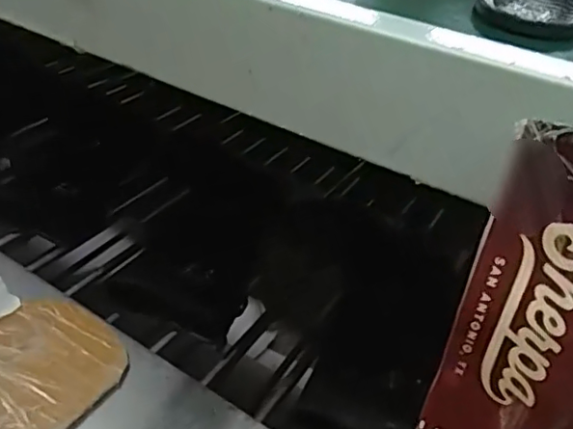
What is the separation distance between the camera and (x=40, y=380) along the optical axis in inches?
19.30

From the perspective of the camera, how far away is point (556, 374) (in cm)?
32.0

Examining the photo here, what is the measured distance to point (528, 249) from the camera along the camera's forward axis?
314 millimetres

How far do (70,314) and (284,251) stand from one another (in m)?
0.261

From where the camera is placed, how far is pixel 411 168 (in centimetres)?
35.8

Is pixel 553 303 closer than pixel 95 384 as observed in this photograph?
Yes

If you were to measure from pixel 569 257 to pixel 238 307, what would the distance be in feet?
1.218

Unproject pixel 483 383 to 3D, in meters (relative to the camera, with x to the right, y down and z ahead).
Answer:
(0.108, 0.094, 0.343)

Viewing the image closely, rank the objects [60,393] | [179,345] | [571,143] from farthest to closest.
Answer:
[179,345] → [60,393] → [571,143]

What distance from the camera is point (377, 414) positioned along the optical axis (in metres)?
0.532

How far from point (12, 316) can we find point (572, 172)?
486 millimetres

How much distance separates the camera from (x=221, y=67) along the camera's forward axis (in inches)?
15.83

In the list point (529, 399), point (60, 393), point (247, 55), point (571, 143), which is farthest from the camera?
point (60, 393)

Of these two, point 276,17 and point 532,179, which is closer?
point 532,179

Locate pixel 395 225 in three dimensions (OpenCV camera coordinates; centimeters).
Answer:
(12.1, 1.1, 67.5)

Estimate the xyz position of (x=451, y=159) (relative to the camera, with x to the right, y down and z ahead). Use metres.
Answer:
(0.093, -0.032, 0.344)

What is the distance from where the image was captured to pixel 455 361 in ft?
1.141

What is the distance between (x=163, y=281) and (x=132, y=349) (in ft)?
0.301

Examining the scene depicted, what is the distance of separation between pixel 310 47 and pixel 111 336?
349 millimetres

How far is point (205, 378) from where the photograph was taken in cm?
57.3

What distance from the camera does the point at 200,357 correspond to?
59.4cm

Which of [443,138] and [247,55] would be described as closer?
[443,138]

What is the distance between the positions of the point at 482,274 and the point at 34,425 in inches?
14.23
